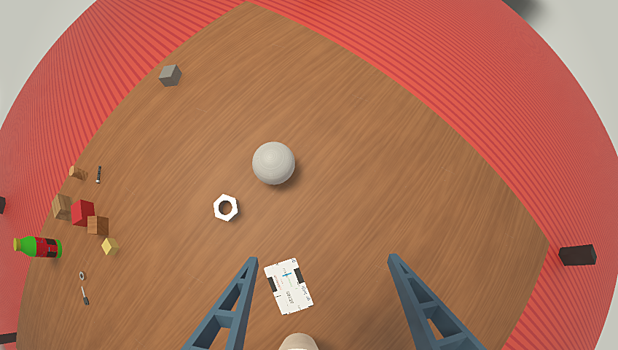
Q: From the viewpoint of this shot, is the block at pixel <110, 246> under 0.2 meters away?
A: Nope.
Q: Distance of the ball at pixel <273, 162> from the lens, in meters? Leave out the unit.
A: 0.32
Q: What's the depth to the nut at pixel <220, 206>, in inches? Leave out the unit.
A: 14
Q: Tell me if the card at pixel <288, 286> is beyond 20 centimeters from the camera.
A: Yep.
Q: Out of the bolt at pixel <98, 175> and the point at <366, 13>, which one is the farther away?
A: point at <366, 13>
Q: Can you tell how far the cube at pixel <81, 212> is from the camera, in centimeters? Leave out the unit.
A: 31
